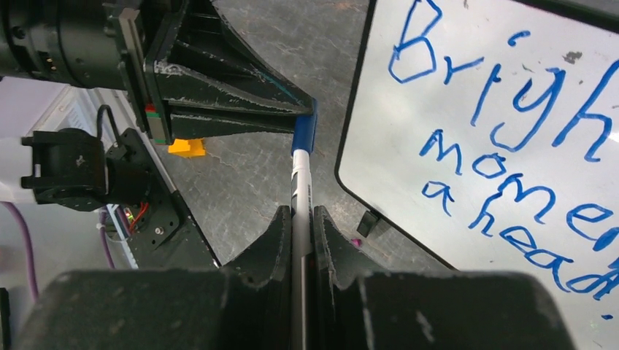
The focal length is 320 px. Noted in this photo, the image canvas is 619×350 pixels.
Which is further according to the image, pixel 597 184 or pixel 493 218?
pixel 493 218

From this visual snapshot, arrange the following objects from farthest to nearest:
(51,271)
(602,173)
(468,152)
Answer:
(51,271)
(468,152)
(602,173)

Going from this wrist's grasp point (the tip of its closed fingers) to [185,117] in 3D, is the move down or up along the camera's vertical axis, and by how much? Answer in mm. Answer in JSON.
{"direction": "up", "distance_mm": 50}

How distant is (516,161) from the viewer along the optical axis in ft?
0.626

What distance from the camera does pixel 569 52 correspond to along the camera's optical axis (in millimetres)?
146

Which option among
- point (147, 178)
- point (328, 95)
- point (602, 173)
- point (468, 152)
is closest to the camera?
point (602, 173)

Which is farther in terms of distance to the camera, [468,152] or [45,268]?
[45,268]

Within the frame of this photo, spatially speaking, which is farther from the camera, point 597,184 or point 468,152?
point 468,152

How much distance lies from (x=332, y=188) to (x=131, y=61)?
0.809ft

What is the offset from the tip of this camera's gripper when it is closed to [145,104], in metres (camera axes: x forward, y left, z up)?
(0.024, 0.089, 0.057)

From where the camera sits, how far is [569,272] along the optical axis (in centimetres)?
20.3

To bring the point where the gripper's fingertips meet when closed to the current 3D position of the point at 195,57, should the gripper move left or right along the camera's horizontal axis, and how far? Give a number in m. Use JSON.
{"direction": "left", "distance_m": 0.060}

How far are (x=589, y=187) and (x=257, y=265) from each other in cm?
19.1

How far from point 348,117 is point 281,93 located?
106mm

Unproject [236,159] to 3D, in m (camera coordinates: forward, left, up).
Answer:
(0.418, 0.094, 0.023)

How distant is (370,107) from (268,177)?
0.185 m

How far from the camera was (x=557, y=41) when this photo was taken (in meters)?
0.147

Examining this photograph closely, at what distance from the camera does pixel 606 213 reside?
0.561ft

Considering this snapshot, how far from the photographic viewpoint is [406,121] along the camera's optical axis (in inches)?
9.14

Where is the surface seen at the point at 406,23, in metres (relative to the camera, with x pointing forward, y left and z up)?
(0.193, -0.061, 0.095)

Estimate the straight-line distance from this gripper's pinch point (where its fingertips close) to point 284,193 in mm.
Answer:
235

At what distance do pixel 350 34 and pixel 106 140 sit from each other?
1.435ft

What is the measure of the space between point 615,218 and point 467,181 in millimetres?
78

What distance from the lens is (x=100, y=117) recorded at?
0.478 m

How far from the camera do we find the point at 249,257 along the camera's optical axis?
86mm

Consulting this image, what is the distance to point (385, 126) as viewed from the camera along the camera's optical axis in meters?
0.249

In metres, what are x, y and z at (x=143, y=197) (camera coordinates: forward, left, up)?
(0.450, 0.236, -0.031)
